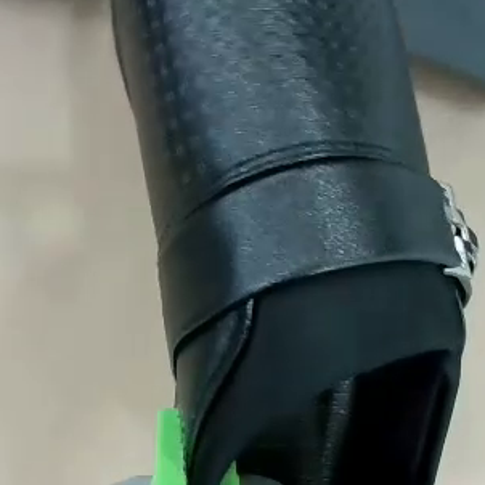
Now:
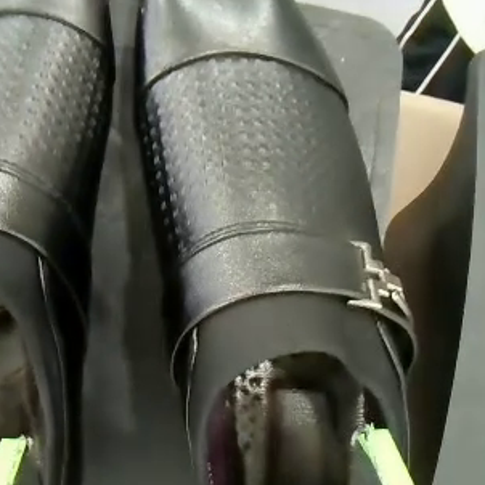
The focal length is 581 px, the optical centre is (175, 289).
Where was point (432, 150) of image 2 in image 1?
out of view
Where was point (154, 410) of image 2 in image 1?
out of view
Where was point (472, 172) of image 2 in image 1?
out of view
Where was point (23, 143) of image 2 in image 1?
out of view
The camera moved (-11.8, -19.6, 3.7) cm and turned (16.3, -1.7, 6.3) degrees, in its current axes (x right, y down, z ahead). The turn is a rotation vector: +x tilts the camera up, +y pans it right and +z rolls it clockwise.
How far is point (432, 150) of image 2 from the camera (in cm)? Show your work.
In image 1: out of view, so can't triangulate
Estimated depth ≈ 35.7 cm
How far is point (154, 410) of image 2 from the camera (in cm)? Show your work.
In image 1: out of view, so can't triangulate
Estimated depth ≈ 25.5 cm
